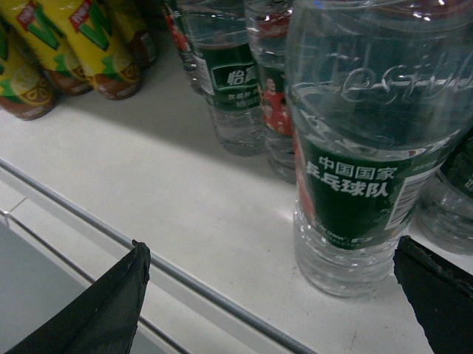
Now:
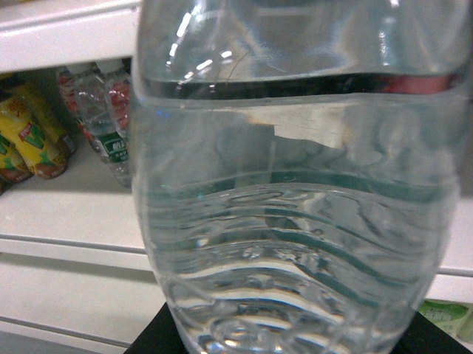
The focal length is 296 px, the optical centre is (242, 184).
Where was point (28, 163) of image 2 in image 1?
[85, 70]
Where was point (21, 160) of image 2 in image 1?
[78, 63]
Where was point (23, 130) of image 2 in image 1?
[77, 12]
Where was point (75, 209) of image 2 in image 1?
[143, 170]
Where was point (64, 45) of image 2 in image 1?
out of view
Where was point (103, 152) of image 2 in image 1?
[206, 83]
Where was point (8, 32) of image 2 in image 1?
out of view
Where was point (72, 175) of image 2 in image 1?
[146, 102]
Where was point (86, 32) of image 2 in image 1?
out of view
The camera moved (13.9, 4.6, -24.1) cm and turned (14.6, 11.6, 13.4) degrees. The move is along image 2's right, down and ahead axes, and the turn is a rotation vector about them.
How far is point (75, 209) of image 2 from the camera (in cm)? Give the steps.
In image 1: (143, 170)
Lens distortion: small
Without the rotation = (143, 170) rotated by (-14.6, -11.6, -13.4) degrees = (75, 283)
Disparity in y = 283 - 209 = 74 px
Pixels from centre = 283 - 184 = 99 px
Depth = (focal length · move down - pixels from centre · move ahead) / disparity = (296 · 4.6 - 99 · (-24.1)) / 74 = (1361.6 - (-2385.9)) / 74 = 3747.5 / 74 = 50.6 cm
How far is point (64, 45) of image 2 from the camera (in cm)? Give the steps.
In image 1: out of view, so can't triangulate
Depth by eye ≈ 23.2 cm
